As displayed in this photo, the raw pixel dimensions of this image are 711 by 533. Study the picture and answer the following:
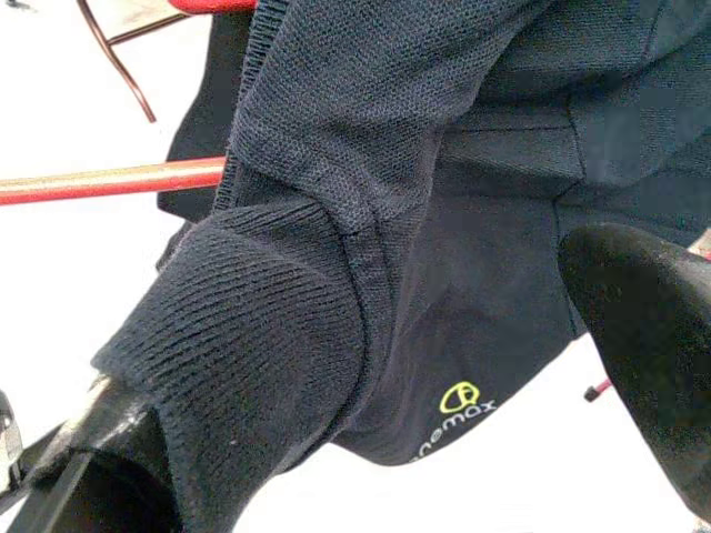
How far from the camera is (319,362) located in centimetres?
6.9

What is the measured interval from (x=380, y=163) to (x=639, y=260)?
0.046 metres

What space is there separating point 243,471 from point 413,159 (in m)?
0.055

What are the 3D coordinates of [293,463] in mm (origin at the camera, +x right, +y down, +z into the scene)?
(-11, 36, 78)

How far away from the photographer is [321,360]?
0.226ft

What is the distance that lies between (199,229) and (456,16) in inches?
2.10

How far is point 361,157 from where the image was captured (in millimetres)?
75

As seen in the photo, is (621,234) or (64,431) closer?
(64,431)

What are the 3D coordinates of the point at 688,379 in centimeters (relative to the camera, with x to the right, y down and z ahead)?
(4.8, 1.8, 6.5)

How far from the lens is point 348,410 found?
77 millimetres

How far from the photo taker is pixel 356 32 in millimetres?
72

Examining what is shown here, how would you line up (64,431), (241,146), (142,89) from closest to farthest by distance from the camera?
1. (64,431)
2. (241,146)
3. (142,89)

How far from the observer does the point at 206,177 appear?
0.097m

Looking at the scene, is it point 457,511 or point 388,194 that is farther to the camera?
point 457,511

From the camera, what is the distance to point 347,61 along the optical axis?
0.072m

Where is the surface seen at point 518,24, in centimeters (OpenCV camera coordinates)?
(2.9, -4.2, 8.1)

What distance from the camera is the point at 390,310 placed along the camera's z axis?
79 millimetres

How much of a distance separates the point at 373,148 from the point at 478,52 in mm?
26

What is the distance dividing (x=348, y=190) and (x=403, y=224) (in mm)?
12

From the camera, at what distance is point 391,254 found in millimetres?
79

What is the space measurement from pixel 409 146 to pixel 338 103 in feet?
0.047

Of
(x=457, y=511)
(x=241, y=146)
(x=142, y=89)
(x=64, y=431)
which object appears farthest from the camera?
(x=142, y=89)

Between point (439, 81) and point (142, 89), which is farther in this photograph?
point (142, 89)
